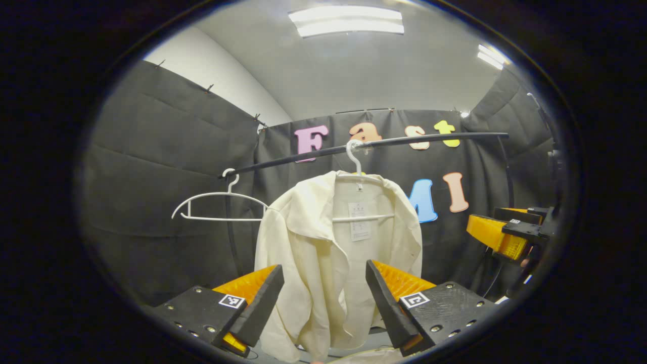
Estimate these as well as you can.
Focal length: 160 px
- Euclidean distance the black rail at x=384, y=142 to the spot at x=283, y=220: 30.9 cm.
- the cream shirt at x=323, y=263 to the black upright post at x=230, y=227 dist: 42.6 cm.
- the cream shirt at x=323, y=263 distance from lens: 26.9 cm.
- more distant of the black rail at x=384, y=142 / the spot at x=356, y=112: The spot at x=356, y=112.
